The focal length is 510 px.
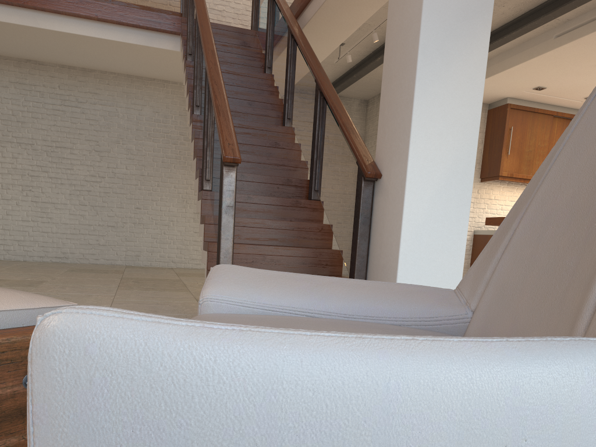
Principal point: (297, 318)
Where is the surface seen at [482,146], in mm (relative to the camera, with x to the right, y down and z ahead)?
(2839, -2637, 7820)

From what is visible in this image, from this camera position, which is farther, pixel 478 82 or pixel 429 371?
pixel 478 82

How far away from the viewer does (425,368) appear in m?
0.46

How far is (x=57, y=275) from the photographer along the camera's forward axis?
5.91 meters

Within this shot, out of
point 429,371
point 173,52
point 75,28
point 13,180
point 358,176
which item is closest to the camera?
point 429,371

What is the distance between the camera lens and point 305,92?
4.54 meters

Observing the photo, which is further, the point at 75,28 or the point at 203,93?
the point at 75,28

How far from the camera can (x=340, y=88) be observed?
25.3ft

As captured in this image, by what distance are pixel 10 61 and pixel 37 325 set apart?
8.54 m

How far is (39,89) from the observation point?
7314 millimetres

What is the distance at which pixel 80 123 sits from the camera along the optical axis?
24.7ft

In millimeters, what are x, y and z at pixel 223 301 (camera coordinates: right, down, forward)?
(-180, -41, 1221)

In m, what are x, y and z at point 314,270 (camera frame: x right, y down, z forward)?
(0.12, -0.35, 3.72)

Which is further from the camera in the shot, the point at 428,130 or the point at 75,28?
the point at 75,28

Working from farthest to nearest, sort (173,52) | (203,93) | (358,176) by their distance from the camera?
1. (173,52)
2. (203,93)
3. (358,176)

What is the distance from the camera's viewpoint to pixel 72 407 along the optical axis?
0.43m

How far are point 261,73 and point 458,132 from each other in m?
3.57

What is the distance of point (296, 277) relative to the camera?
1.33m

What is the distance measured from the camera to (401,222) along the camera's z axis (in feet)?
9.66

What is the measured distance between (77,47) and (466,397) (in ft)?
25.3

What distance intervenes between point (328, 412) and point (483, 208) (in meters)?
8.31

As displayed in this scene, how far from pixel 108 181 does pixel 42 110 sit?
4.22 feet

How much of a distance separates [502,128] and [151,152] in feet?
17.4
